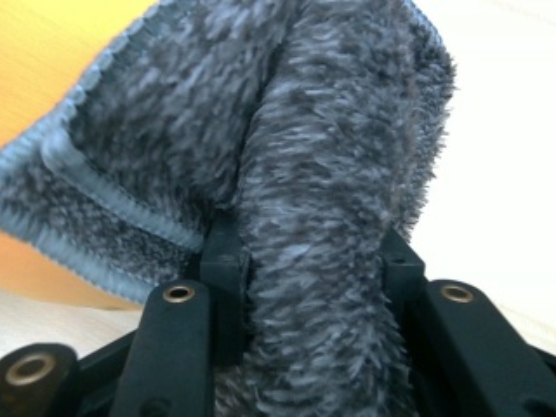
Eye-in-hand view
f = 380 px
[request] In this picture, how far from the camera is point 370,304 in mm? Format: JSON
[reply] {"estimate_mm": 74}
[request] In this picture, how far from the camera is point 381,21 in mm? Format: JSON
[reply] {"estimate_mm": 84}
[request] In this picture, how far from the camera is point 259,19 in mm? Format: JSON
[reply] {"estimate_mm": 81}
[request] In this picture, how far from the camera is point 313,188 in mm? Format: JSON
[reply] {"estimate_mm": 77}
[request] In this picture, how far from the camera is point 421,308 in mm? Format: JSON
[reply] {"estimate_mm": 72}
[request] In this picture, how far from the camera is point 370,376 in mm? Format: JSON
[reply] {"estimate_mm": 68}
